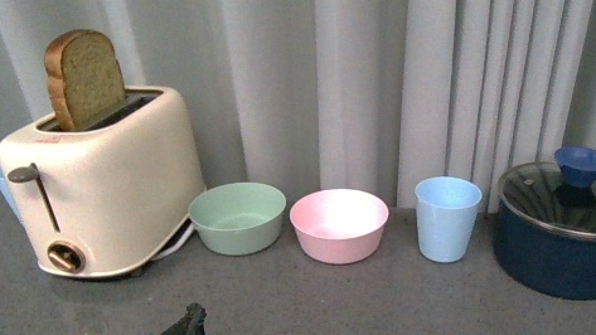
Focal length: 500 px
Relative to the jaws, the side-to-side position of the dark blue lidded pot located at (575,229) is 20 cm right.
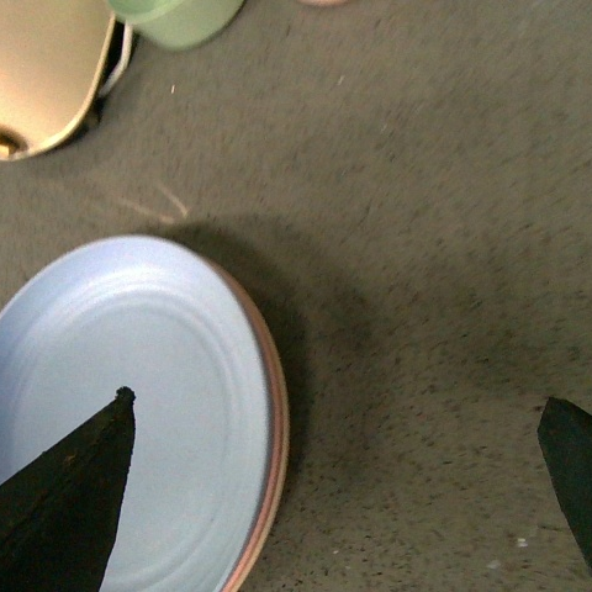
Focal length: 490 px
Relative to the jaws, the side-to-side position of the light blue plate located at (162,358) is 8 cm left.
